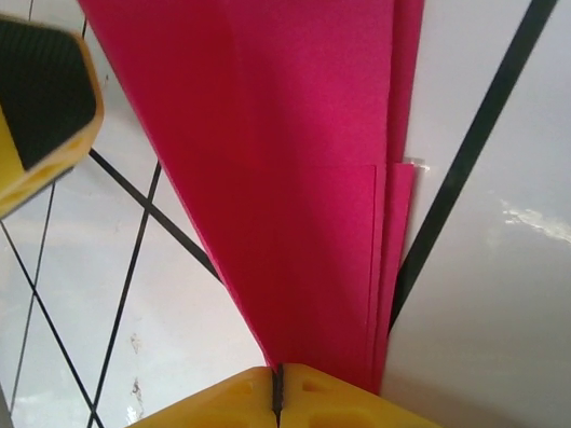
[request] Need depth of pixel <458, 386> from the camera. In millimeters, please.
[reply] About 76 millimeters from the camera.
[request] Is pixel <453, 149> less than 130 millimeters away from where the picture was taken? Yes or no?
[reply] Yes
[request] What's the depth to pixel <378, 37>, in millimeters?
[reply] It's about 87 millimeters away.
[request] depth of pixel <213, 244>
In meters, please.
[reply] It's 0.114 meters away.
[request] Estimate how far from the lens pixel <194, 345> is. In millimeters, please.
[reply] Maybe 132 millimeters.
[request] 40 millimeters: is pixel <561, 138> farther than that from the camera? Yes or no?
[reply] Yes
